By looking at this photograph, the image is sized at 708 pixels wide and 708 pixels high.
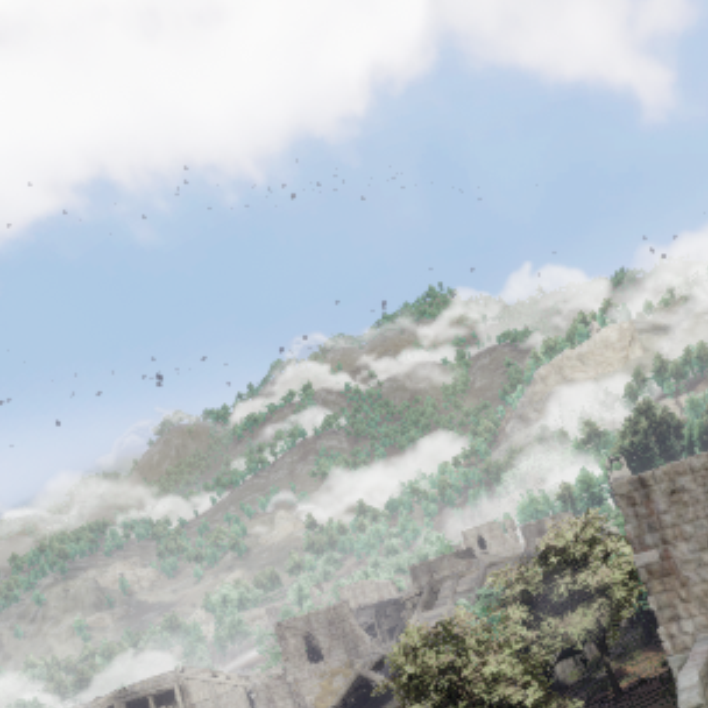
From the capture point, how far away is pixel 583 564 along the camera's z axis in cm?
3116

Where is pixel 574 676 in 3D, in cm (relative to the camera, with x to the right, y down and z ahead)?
(1429, 2155, 4431)

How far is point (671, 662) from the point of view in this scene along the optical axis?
1794 centimetres

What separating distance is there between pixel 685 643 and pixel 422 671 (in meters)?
7.43

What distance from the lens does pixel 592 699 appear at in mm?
32633

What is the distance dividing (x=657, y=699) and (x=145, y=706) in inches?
2166

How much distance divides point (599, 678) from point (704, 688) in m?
30.4

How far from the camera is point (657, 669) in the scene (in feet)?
106

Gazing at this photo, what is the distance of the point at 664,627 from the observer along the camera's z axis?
59.7 feet

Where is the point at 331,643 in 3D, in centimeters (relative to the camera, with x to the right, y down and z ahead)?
(-179, 2478, 6022)

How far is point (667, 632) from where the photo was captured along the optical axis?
1817 centimetres

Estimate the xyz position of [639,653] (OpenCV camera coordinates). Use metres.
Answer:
(16.70, 17.94, 39.34)

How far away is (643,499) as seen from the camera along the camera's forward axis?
62.6ft

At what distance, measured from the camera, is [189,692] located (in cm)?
6916

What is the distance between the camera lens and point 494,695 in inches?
737
